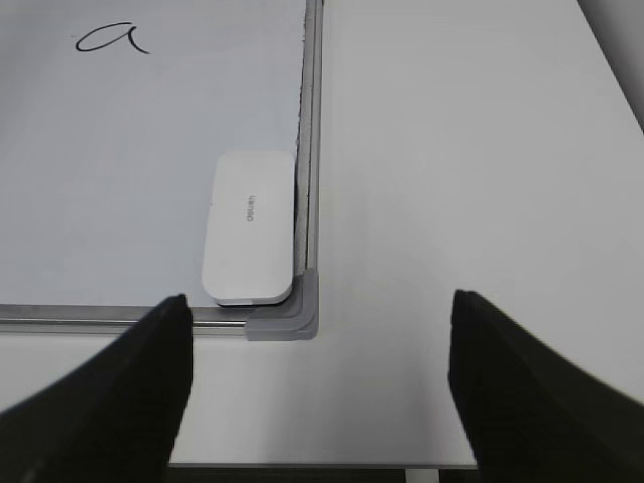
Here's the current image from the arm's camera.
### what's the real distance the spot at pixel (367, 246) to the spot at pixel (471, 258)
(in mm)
Looks like 78mm.

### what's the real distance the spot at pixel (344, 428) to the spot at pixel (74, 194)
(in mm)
Looks like 279mm.

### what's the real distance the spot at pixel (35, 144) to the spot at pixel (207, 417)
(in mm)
Looks like 290mm.

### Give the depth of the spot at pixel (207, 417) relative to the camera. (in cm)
I'd say 31.0cm.

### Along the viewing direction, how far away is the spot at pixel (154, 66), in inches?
It's about 19.5in away.

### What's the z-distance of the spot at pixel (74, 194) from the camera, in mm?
Estimated at 403mm.

